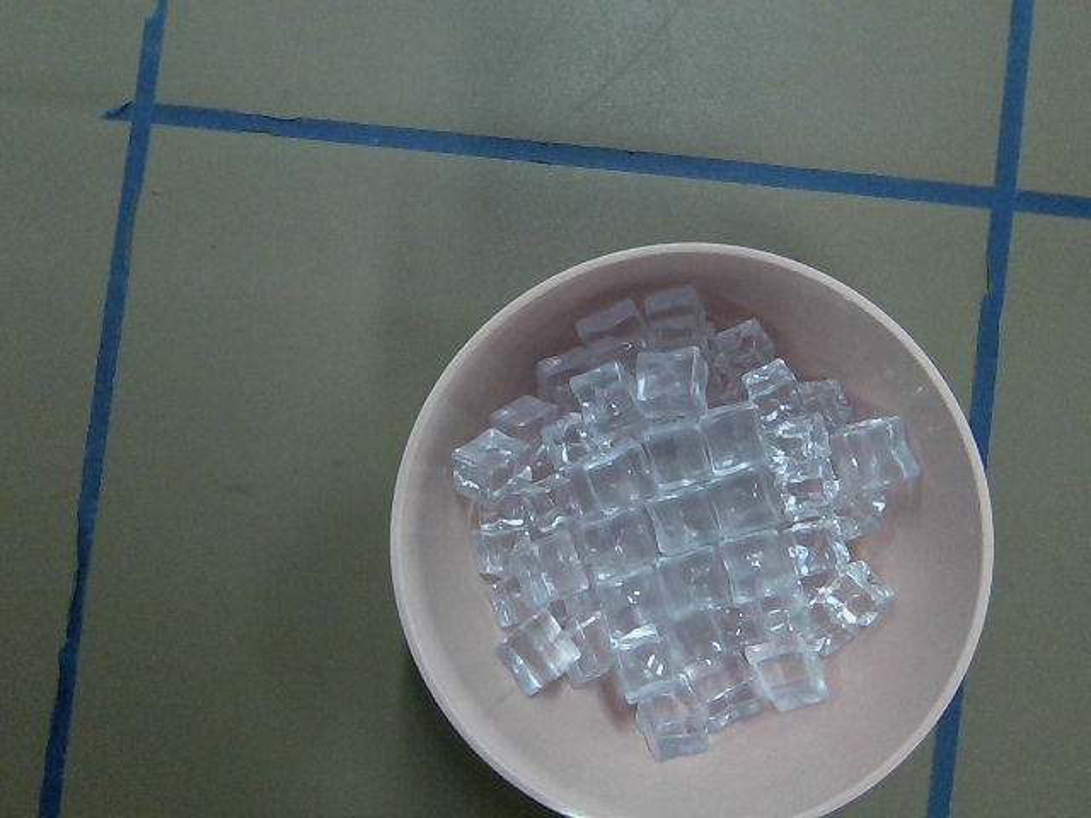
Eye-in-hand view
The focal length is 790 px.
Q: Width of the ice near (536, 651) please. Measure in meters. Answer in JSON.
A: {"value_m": 0.026}
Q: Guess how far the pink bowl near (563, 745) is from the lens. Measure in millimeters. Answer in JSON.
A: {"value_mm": 301}
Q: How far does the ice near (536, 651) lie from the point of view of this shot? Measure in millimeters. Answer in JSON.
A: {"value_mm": 316}
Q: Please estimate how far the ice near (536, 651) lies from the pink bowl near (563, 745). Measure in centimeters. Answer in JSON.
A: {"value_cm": 3.6}
